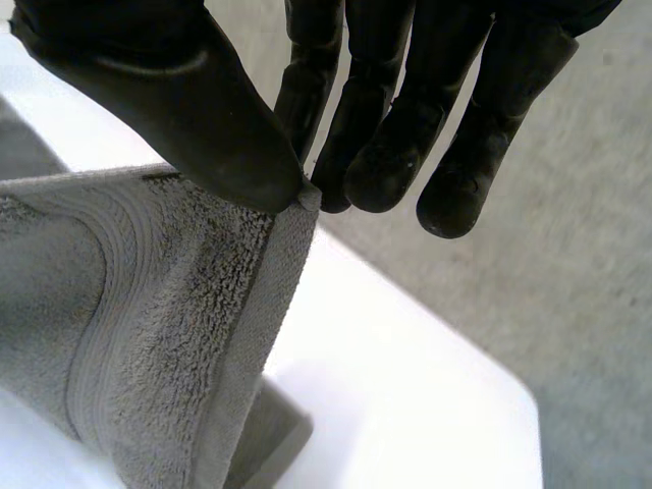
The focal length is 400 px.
Depth comparison between the surface at <592, 316> and the surface at <328, 398>: which is farther? the surface at <592, 316>
need distance the surface at <531, 396> to the surface at <474, 402> 165 mm
what depth is the surface at <551, 124> at 561 mm
Estimate how far the surface at <328, 398> lies from the surface at <592, 316> in the physical scene. 439 mm
What's the z-distance of the surface at <380, 447> from the camera? 413 mm
What is the depth separation between the surface at <623, 47> and the surface at <531, 396>, the farther of the two? 145 mm
